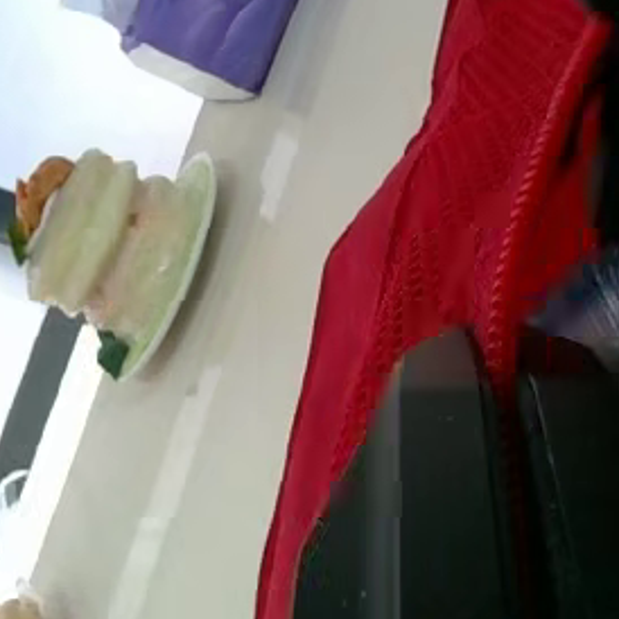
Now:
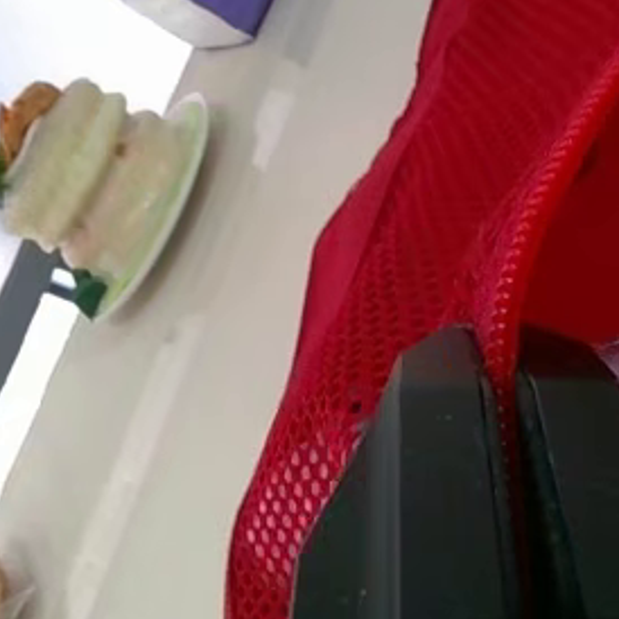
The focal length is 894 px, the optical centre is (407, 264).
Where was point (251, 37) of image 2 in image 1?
[254, 94]
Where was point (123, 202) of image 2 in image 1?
[138, 267]
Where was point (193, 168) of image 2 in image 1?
[202, 231]
